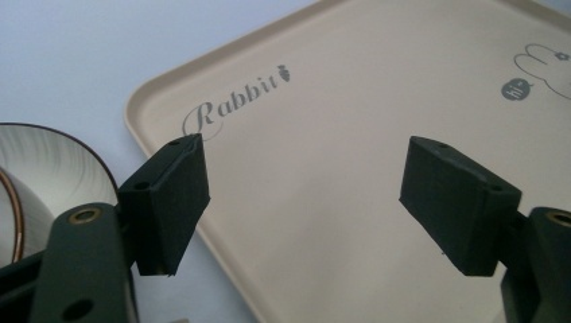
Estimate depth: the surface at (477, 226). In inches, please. 3 inches.
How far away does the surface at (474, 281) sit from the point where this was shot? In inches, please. 6 inches.
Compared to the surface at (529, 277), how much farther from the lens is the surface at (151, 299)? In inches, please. 3 inches.
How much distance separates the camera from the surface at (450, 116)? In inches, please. 9 inches.
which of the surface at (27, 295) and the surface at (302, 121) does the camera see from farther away The surface at (302, 121).
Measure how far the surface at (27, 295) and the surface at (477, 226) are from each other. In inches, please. 4 inches.
